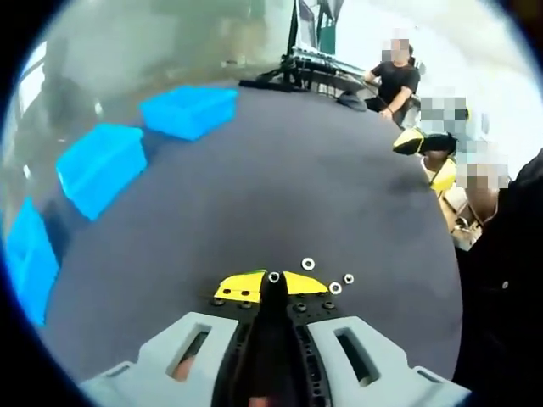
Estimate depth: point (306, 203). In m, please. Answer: Approx. 0.176 m.
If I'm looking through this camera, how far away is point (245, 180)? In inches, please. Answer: Approx. 7.5 in.
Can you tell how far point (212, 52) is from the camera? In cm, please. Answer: Approx. 52.3 cm.
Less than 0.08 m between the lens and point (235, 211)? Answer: No.
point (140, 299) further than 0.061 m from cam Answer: Yes.
